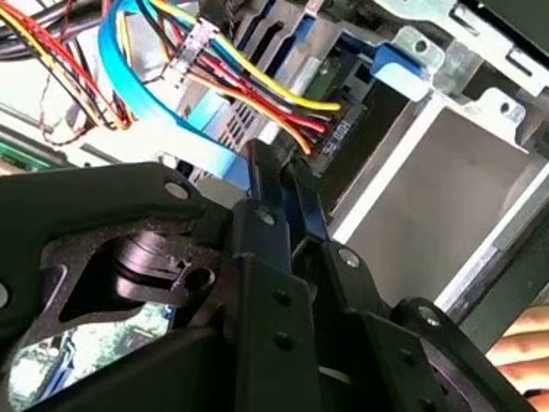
What's the z-distance of the spot at 38,206 from the camera? No need to be exact. -> 0.09 m
Depth to the spot at 447,411, please. No need to be exact. -> 0.09 m
Is the spot at 431,40 out past 0.2 m from the camera? Answer yes or no. -> No
What's the z-distance of the spot at 370,222 from the camera? No need to be exact. -> 0.30 m
